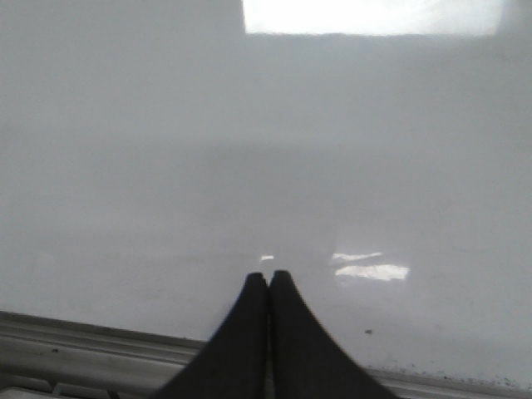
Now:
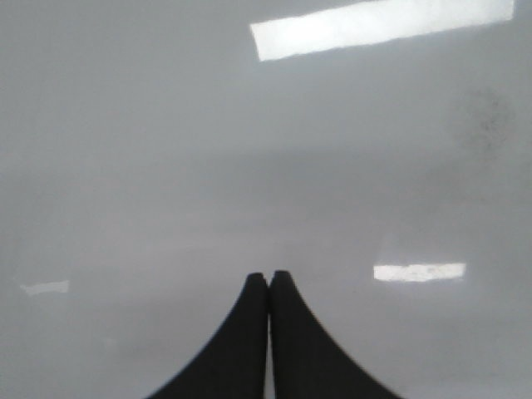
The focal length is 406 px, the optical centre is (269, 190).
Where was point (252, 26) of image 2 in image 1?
out of view
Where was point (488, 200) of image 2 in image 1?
[502, 66]
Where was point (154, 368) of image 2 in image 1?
[83, 215]
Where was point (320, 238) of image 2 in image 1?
[306, 88]
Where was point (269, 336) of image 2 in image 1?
on the gripper
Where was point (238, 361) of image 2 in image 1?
on the gripper
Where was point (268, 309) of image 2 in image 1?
on the gripper
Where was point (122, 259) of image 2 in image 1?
[62, 83]
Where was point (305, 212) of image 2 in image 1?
[293, 55]
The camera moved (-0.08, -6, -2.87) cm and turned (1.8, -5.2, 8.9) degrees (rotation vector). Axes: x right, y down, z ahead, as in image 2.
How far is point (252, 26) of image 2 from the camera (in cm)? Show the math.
Match in image 1: out of view, so can't triangulate
Estimated depth ~ 20.2 cm
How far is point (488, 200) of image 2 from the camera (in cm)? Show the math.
Match in image 1: (502, 66)
Lens distortion: small
Without the rotation = (502, 66) rotated by (-1.8, 5.2, -8.9) degrees = (528, 34)
Shift in y = 34 - 200 = -166 px
Pixels from centre = 34 - 190 = -156 px
Depth = (focal length * move down - pixels from centre * move ahead) / shift = (406 * (-6) - (-156) * (-2.87)) / (-166) = (-2436 - 447.72) / (-166) = -2883.72 / (-166) = 17.4 cm
